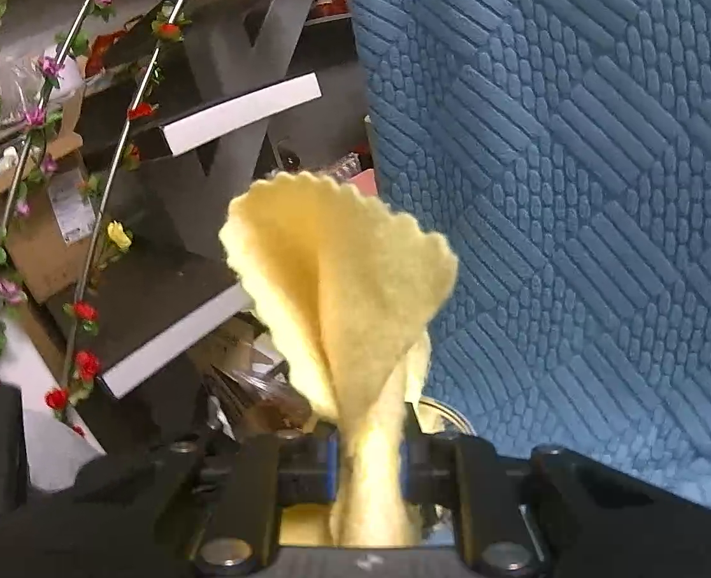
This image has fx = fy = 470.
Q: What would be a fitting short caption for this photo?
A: Gripper holding a scalloped cloth
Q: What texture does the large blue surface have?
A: It has a raised pattern of parallel bars and small rounded pebble shapes.
Q: So which is further, the blue textured cover seen at (634, 147) or the bunched yellow cloth seen at (341, 287)?
A: blue textured cover
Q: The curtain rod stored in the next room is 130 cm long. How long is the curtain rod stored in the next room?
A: 130 cm
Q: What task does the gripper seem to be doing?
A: Picking up or moving a cloth
Q: Is the surface at (149, 125) nearer the camera than the surface at (657, 82), or is it the reverse?
A: surface at (657, 82)
